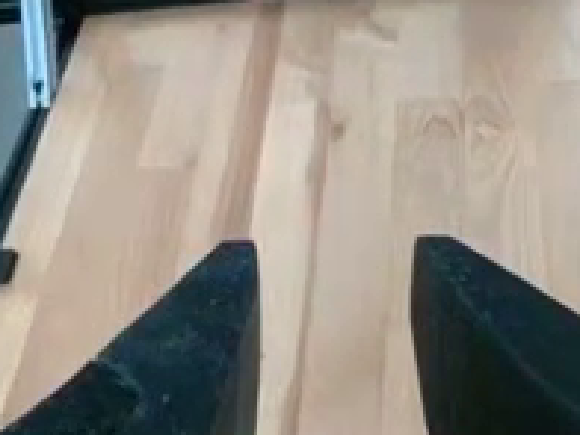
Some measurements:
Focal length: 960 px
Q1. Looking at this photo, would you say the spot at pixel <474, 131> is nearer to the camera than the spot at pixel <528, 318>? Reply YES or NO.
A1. NO

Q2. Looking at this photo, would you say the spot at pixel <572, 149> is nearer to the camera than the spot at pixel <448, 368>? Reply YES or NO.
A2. NO

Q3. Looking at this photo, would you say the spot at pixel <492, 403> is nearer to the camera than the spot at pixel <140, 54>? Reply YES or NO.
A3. YES

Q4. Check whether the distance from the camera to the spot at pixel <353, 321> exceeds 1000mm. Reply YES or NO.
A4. NO

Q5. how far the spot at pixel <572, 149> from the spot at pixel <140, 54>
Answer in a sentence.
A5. The spot at pixel <572, 149> and the spot at pixel <140, 54> are 354mm apart.

